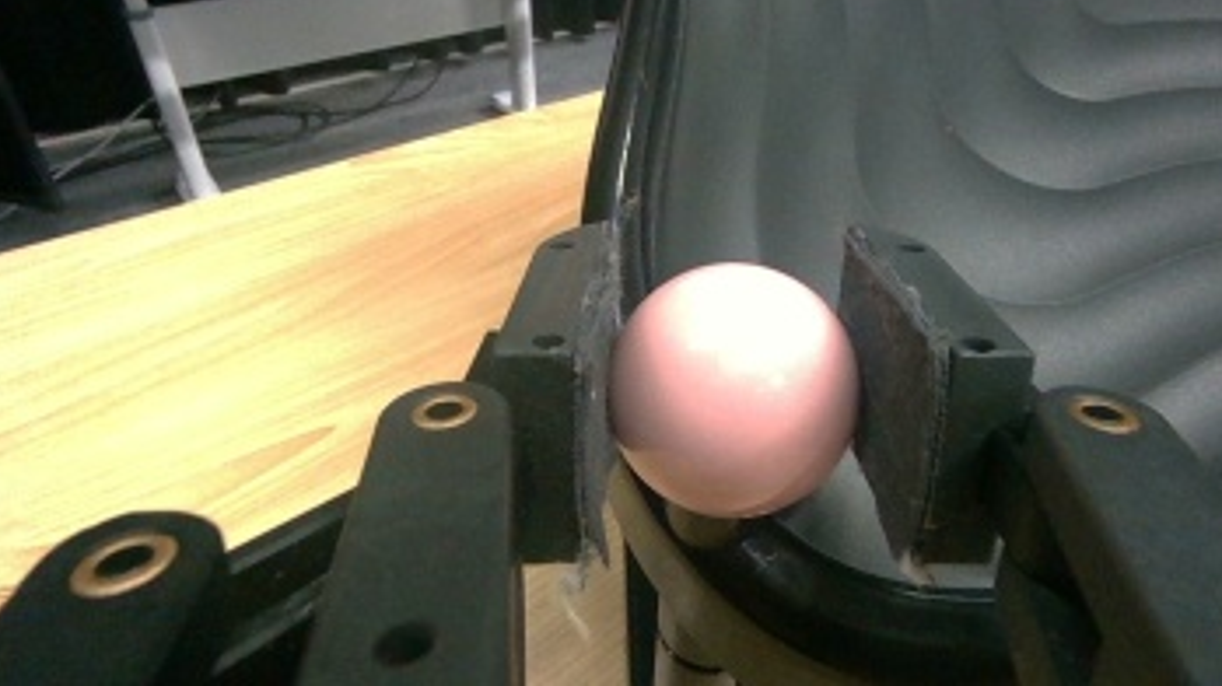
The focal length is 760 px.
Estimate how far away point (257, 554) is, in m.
0.07
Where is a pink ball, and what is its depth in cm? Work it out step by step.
Location: (730, 386)
Endpoints: (619, 450), (846, 332)
Span in pixels = sqrt((846 - 619)^2 + (450 - 332)^2) = 256 px
Real span: about 3.2 cm
Depth = focal length * real span / span in pixels = 760 * 3.2 / 256 = 9.5 cm
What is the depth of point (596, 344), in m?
0.09
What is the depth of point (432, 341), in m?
0.30
